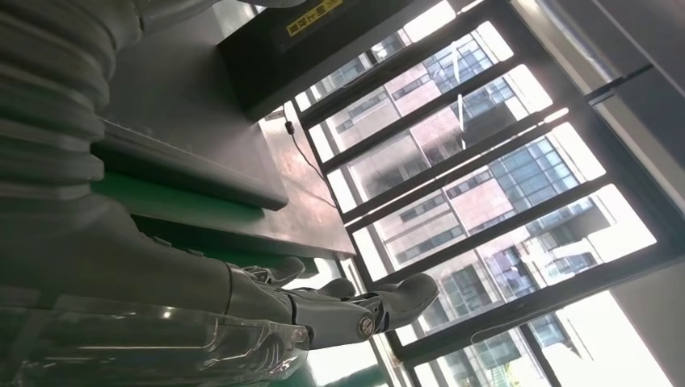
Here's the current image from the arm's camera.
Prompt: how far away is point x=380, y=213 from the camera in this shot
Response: 300.3 centimeters

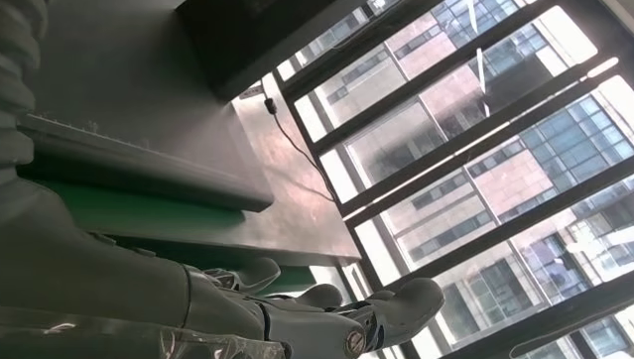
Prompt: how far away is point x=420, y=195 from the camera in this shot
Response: 288.5 centimeters

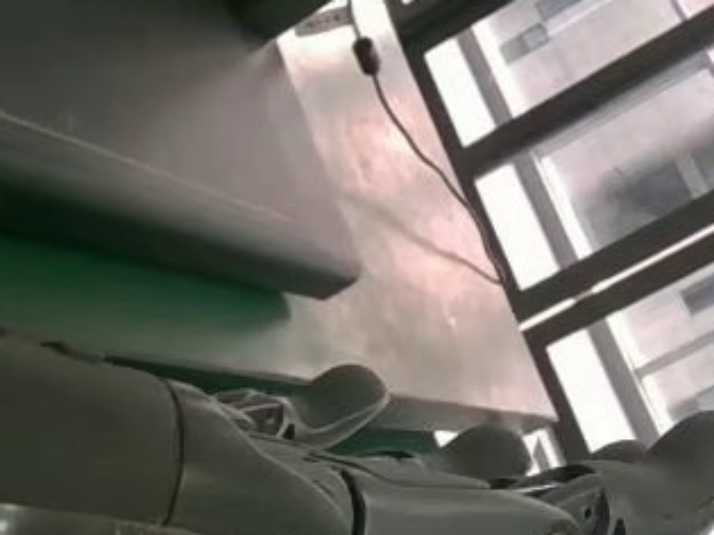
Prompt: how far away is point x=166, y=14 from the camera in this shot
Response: 43.6 centimeters

